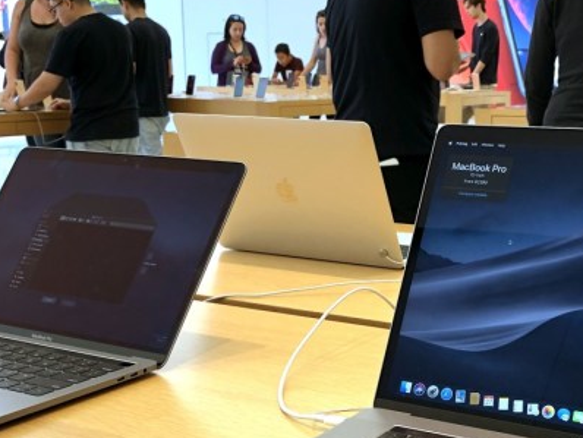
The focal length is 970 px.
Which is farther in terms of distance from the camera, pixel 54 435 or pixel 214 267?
pixel 214 267

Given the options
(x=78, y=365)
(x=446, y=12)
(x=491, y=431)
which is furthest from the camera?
(x=446, y=12)

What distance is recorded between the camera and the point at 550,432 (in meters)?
0.72

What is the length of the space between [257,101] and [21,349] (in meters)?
4.07

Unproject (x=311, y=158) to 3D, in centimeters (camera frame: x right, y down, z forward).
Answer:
(3, -8, 140)

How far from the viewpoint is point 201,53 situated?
1136 cm

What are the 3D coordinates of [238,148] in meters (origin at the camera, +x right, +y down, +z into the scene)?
(-0.08, -0.11, 1.49)

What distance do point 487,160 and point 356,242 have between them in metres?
0.63

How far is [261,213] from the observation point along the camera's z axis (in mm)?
1536

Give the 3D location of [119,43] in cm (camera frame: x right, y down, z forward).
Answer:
(-66, -67, 388)

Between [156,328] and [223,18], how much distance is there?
10483 mm

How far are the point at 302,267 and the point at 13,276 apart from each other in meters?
0.51

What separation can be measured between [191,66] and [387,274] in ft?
33.6

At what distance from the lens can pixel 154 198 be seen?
1085mm

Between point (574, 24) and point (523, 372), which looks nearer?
point (523, 372)

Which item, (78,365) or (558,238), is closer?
(558,238)

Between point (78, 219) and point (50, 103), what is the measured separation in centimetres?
384

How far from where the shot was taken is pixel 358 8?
7.82 feet

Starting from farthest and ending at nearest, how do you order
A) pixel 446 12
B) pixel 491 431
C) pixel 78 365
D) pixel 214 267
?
pixel 446 12 > pixel 214 267 > pixel 78 365 > pixel 491 431

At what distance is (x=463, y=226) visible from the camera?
33.0 inches

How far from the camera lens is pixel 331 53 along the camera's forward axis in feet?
8.29

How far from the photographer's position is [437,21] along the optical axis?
91.5 inches

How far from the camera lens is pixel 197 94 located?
6.09 m
